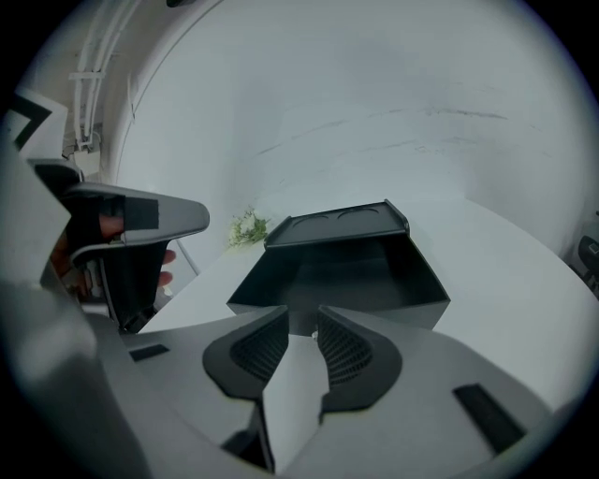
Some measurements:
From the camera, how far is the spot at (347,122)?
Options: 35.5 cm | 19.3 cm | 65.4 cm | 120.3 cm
35.5 cm
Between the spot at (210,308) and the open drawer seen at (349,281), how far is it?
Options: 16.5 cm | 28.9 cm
28.9 cm
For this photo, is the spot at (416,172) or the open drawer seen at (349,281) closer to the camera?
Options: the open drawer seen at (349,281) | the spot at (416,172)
the open drawer seen at (349,281)
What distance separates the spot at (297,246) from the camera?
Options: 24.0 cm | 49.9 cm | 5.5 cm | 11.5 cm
24.0 cm
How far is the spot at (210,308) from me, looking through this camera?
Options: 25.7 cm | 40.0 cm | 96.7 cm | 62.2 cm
25.7 cm
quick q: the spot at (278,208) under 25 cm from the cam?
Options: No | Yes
No
